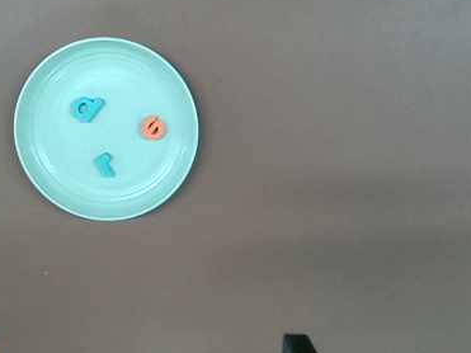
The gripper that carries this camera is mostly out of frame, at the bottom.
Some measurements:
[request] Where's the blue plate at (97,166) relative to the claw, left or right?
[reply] left
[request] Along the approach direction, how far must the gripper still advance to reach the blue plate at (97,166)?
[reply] 39.6 centimetres
